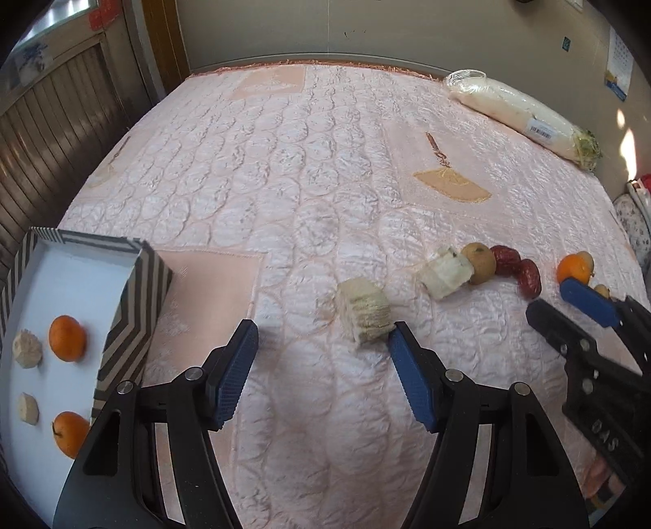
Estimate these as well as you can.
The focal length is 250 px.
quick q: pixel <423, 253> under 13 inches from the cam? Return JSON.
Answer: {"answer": true}
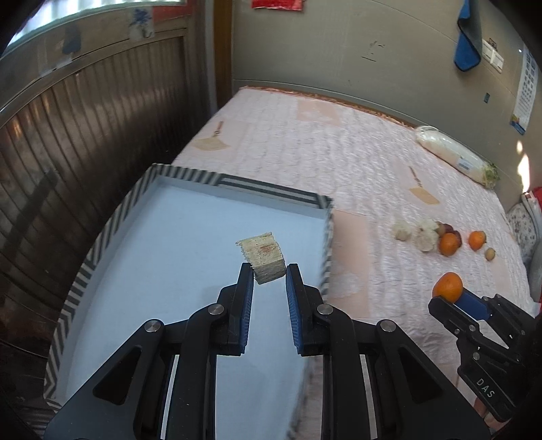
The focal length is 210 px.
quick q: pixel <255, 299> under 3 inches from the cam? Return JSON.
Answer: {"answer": false}
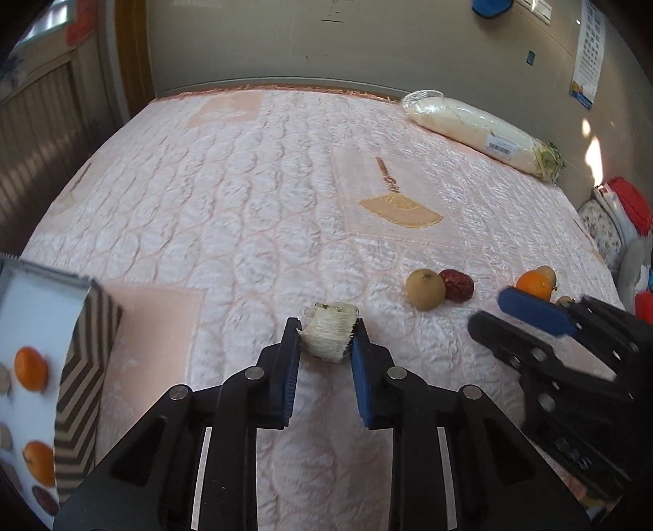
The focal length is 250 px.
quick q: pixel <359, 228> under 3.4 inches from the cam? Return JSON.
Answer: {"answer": false}
